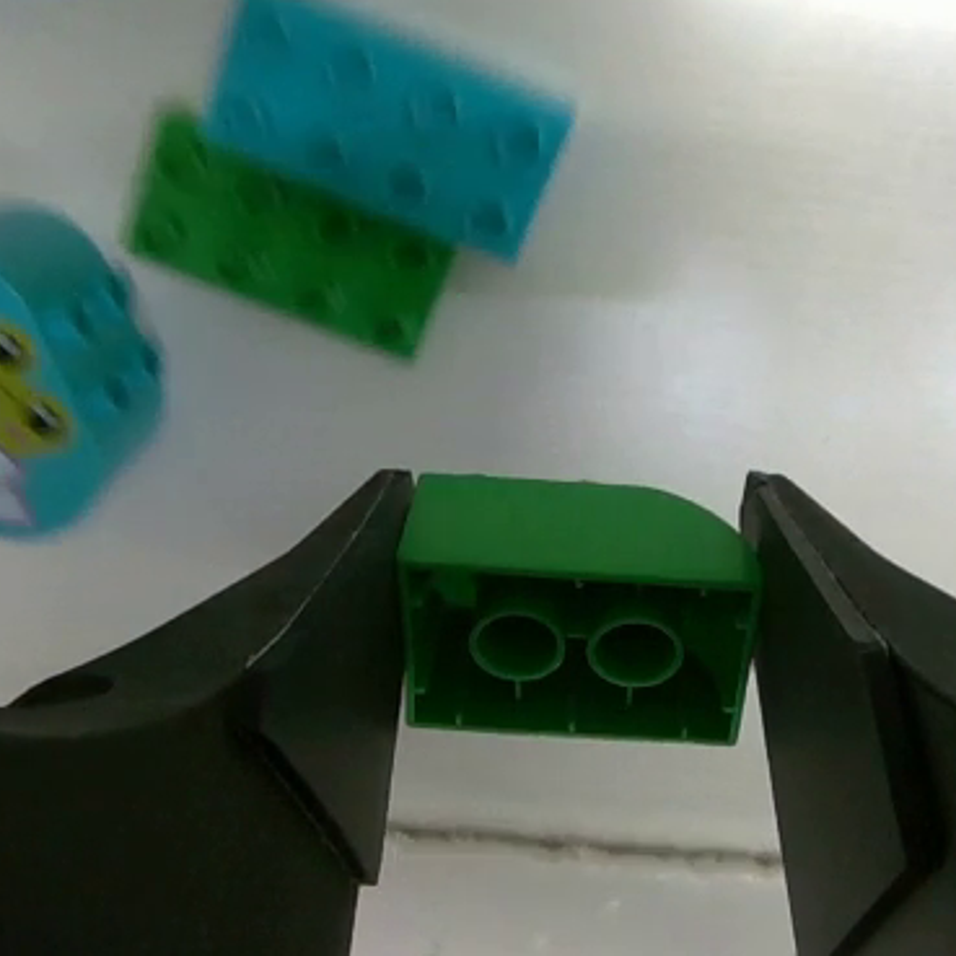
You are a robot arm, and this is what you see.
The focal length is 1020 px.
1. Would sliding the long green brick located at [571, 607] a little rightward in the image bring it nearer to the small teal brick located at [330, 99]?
no
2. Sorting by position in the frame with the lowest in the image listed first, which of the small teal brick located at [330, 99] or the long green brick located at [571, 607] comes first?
the long green brick
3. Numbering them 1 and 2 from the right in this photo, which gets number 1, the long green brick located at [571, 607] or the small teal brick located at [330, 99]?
the long green brick
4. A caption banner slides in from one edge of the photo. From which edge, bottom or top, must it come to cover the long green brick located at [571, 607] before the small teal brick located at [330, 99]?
bottom
